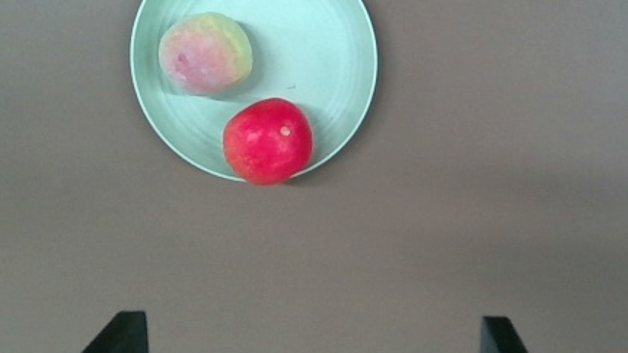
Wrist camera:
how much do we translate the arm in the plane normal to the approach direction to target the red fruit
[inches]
left: 2.4 inches; up: 0.3 inches
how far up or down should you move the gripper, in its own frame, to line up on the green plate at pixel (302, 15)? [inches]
up: 4.5 inches
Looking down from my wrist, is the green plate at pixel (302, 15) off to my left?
yes
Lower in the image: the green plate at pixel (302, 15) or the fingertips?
the fingertips
